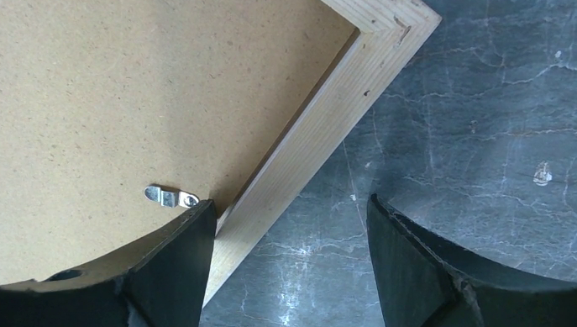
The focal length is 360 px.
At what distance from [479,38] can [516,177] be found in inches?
2.20

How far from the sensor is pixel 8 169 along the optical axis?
0.531 ft

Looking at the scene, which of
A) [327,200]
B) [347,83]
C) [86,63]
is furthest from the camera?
[327,200]

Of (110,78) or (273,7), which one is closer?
(273,7)

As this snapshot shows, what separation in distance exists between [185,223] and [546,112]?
0.412ft

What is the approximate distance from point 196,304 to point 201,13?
3.68 inches

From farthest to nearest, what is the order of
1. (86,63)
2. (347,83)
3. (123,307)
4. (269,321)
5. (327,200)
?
(269,321) → (327,200) → (86,63) → (347,83) → (123,307)

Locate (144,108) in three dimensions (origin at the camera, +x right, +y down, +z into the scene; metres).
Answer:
(-0.054, -0.020, 0.136)

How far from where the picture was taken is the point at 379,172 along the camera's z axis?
0.144 metres

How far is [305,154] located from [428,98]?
0.157ft

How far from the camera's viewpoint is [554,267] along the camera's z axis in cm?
15.2

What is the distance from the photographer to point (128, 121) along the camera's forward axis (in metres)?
0.139

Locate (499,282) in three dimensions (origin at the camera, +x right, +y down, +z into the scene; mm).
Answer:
(38, 22, 64)

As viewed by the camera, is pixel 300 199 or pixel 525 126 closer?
pixel 525 126

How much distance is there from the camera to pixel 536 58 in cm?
11.4

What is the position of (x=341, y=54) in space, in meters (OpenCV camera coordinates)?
(0.017, -0.034, 0.113)

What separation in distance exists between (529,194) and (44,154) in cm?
19.8

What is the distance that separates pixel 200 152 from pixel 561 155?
133mm

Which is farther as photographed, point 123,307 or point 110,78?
point 110,78

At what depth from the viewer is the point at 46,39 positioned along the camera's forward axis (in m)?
0.129

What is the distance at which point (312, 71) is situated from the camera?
4.68 inches

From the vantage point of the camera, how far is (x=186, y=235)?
10.6cm

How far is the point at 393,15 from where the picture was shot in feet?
0.321
